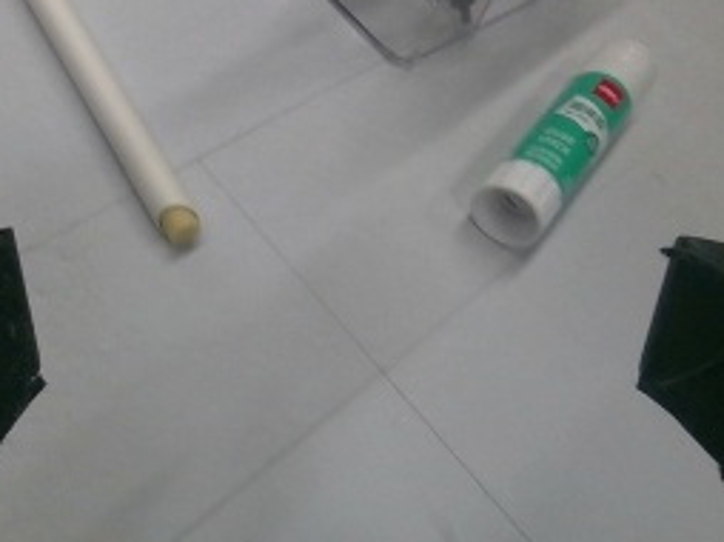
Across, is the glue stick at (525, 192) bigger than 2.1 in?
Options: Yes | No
No
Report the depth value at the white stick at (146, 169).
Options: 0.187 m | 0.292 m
0.187 m
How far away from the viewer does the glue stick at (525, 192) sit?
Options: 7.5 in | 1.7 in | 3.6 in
7.5 in
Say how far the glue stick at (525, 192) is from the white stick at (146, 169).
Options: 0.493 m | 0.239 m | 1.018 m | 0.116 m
0.116 m
